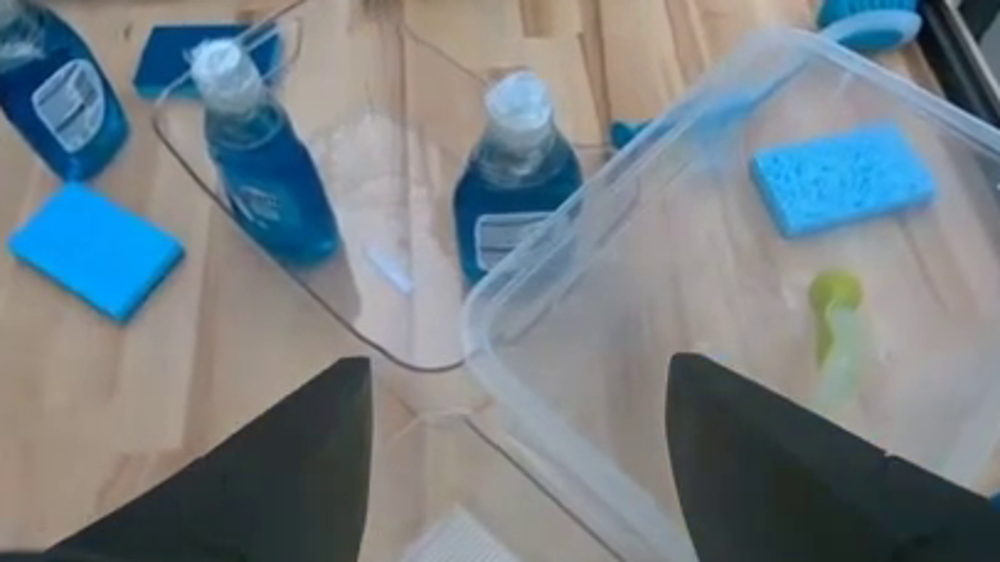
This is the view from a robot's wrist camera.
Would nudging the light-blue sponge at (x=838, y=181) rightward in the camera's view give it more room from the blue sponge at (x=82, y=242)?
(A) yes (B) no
(A) yes
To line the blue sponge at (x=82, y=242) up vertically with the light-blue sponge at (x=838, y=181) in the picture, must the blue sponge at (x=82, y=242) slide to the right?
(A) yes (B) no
(A) yes
